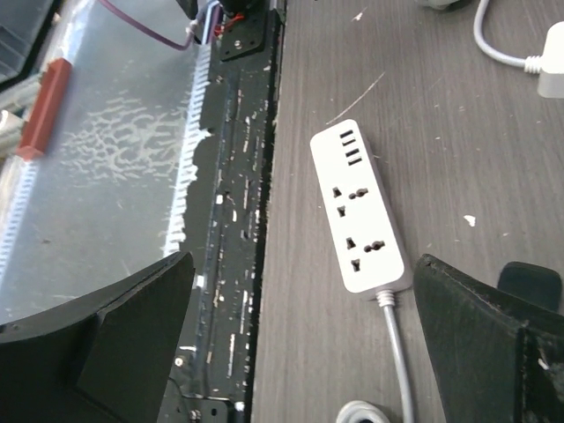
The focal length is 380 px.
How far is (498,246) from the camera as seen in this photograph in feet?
0.90

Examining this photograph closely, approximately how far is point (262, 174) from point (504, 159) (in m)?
0.24

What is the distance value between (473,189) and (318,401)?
211 mm

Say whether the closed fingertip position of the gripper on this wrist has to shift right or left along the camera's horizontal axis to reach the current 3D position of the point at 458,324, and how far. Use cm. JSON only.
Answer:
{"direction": "right", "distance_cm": 4.1}

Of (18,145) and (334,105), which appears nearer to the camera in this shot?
(334,105)

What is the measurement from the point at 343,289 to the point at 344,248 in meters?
0.04

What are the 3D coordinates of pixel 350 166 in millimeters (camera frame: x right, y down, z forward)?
(60, -39, 330)

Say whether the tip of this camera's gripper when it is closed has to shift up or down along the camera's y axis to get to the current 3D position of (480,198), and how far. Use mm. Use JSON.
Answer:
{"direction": "up", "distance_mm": 30}

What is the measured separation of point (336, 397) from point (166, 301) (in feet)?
0.72

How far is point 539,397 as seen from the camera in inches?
2.53

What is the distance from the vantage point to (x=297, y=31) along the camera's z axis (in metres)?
0.48

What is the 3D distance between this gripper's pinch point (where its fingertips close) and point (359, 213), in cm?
17.1

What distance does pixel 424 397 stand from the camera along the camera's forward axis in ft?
0.87

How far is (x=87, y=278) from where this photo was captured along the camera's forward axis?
501 millimetres

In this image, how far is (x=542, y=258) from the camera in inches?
10.11

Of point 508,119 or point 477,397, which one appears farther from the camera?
point 508,119

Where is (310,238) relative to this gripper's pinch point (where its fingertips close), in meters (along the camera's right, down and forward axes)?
(0.021, 0.006, 0.211)

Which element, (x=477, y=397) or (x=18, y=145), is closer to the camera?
(x=477, y=397)

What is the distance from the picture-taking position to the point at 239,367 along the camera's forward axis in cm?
34.9

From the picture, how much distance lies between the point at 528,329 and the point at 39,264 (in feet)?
2.10

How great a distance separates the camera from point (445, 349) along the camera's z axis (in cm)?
11.1

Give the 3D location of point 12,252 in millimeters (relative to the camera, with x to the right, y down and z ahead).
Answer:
(-420, 65, 621)

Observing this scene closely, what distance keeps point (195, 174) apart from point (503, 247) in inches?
13.43

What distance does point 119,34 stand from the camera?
72.1cm

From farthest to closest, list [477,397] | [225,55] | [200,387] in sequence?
1. [225,55]
2. [200,387]
3. [477,397]

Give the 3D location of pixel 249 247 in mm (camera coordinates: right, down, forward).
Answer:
(-32, 37, 393)

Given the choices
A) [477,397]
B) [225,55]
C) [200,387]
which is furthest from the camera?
[225,55]
